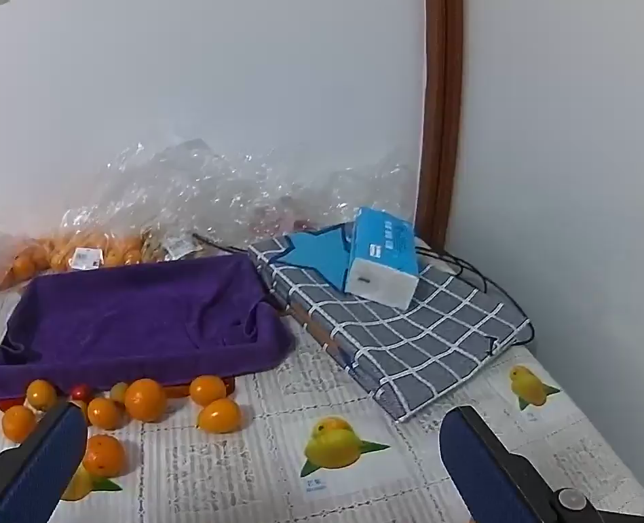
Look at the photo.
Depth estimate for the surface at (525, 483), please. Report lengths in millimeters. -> 74
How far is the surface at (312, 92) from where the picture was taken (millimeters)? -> 695
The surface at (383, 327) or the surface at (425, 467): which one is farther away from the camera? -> surface at (383, 327)
